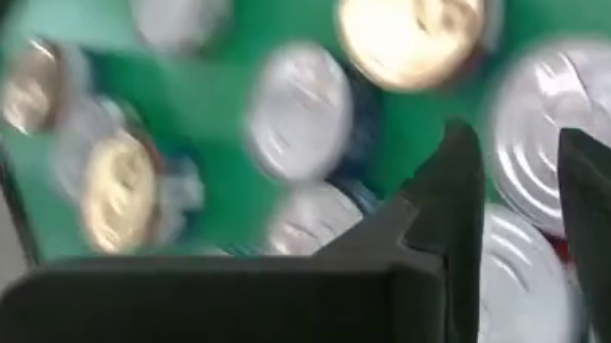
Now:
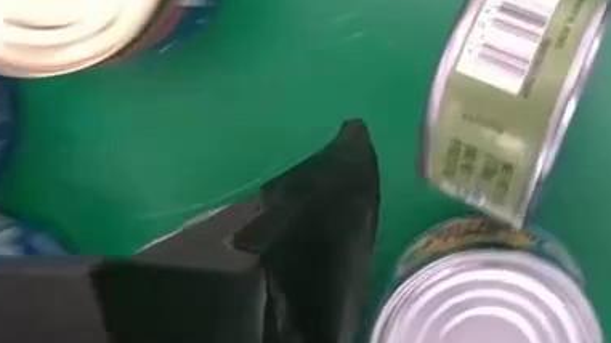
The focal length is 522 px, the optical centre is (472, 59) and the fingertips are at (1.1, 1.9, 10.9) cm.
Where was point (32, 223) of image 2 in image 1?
[377, 193]
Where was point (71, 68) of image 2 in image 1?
[416, 87]
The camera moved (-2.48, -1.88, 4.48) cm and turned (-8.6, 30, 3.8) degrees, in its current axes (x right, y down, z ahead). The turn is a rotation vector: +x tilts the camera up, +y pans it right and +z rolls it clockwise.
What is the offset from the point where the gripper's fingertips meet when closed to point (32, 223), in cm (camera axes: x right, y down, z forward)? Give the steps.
Match in image 1: (377, 193)
Lens distortion: small
With the camera's turn undone = (377, 193) rotated by (8.6, -30, -3.8) degrees = (49, 154)
Shift in y = 154 - 223 = -69 px
Pixels from centre = 154 - 59 = 95 px
Depth = (focal length × move down - pixels from centre × move ahead) / shift = (522 × (-1.88) - 95 × 4.48) / (-69) = (-981.36 - 425.6) / (-69) = -1406.96 / (-69) = 20.4 cm
Right of the camera ≈ -17.5 cm
Down from the camera ≈ 6.5 cm
Offset = (right, down, depth) - fingertips = (-17.5, 6.5, 20.4) - (1.1, 1.9, 10.9) = (-18.6, 4.6, 9.5) cm
Would the fingertips close on that exact spot? no
